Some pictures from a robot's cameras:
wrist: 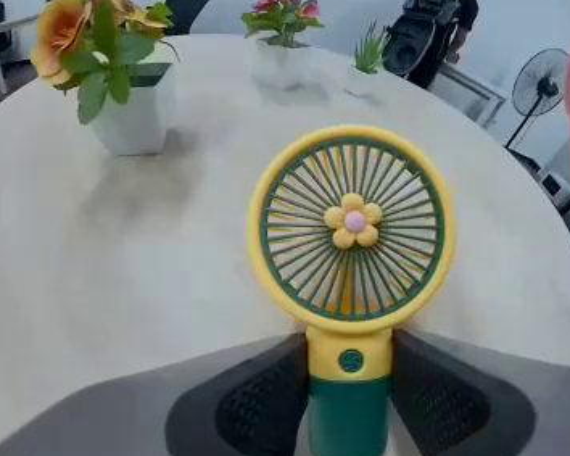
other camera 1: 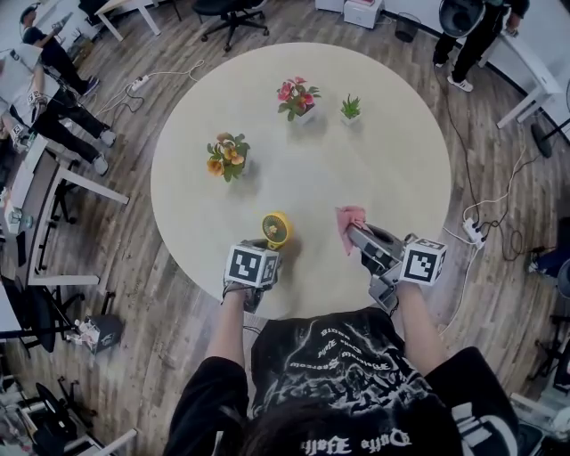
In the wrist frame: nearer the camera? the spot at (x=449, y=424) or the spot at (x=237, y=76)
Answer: spot at (x=449, y=424)
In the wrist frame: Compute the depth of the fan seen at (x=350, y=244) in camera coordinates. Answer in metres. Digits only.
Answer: 0.093
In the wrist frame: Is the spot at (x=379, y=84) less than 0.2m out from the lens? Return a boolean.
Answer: False
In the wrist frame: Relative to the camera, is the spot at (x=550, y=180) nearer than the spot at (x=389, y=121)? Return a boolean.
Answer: False
